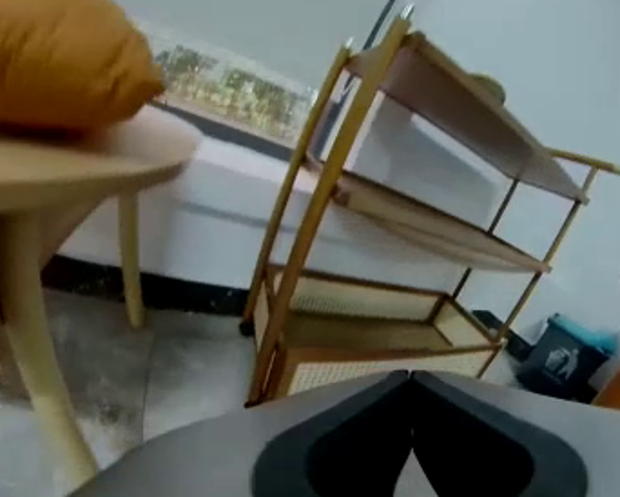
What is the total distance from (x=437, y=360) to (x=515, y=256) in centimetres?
29.5

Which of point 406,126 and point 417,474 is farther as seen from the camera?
point 406,126

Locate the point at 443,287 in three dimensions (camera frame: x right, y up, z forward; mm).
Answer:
(469, -148, 898)

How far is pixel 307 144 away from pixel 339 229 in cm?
23.5

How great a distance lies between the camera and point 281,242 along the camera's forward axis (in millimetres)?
669

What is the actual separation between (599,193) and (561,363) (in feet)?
2.515

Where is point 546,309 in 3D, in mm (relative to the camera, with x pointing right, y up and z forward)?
(971, -281, 852)

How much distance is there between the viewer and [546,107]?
66.0 cm

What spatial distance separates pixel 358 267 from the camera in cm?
76.0

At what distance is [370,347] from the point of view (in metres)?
0.706

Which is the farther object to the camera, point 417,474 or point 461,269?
point 461,269

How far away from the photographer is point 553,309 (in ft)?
2.699

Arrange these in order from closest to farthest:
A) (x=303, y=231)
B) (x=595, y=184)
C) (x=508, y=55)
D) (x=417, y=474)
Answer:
(x=303, y=231), (x=417, y=474), (x=508, y=55), (x=595, y=184)

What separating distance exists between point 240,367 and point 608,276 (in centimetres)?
129.2

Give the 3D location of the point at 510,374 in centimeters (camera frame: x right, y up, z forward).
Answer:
(71.5, -50.3, 79.1)

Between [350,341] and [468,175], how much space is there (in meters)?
0.594

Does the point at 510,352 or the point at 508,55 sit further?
the point at 510,352

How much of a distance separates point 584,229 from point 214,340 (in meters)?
1.380

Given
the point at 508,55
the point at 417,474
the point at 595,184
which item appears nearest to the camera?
the point at 417,474

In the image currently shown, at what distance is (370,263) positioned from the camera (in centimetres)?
76.7

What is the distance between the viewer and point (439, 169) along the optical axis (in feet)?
2.193

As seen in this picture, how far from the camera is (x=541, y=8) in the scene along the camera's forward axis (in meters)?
0.477

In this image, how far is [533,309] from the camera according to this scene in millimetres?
904
